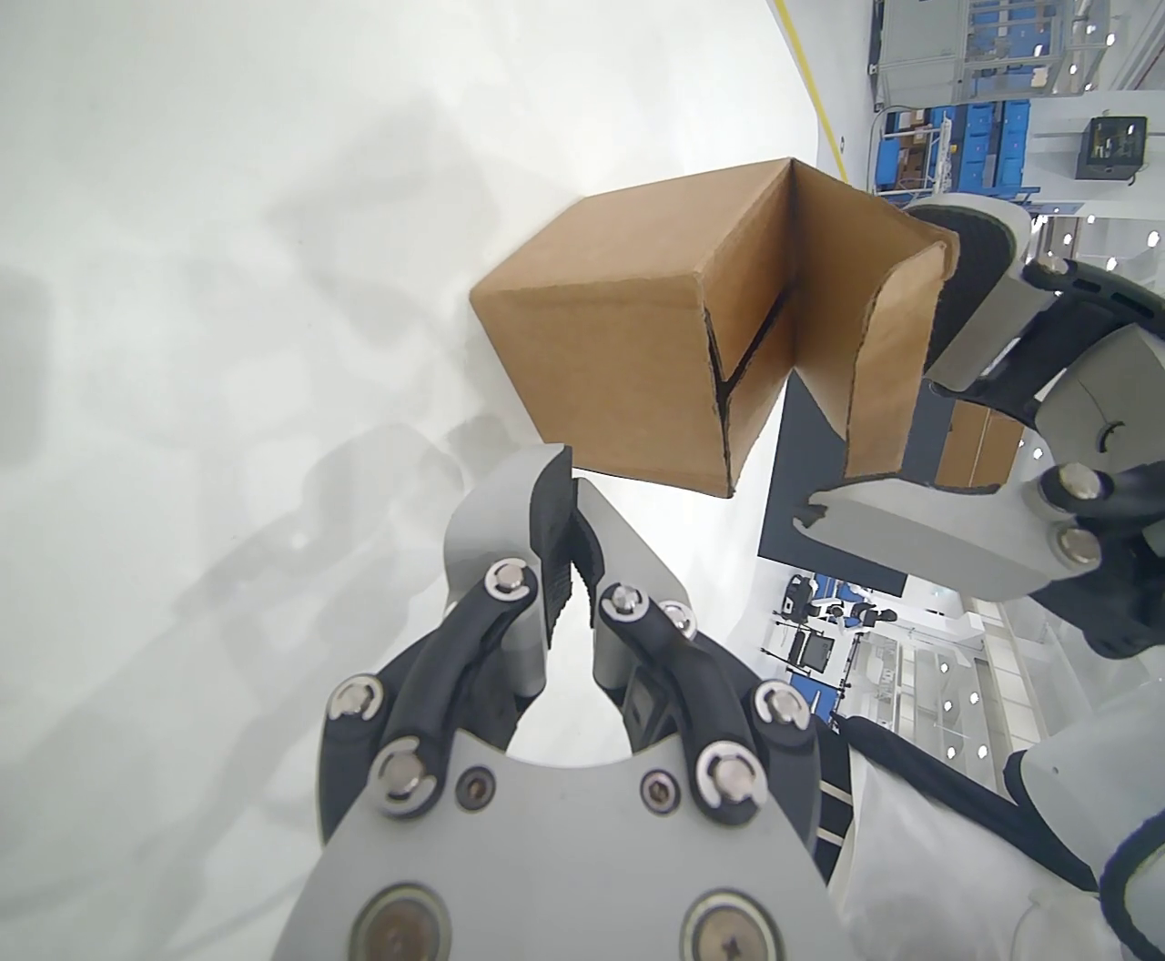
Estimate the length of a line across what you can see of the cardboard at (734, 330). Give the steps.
Physical size ~ 12.1 cm
Opposite edges: (503, 365), (935, 301)
Apparent size = sqrt((935 - 503)**2 + (365 - 301)**2) = 437 px
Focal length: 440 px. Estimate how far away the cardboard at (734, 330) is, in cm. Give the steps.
Distance = focal length * physical size / apparent size = 440 * 12.1 / 437 = 12.2 cm
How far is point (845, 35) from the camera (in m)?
3.07
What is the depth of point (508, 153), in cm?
14.3
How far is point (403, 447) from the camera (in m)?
0.13
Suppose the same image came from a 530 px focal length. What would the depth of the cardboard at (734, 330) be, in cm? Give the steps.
Distance = focal length * physical size / apparent size = 530 * 12.1 / 437 = 14.7 cm
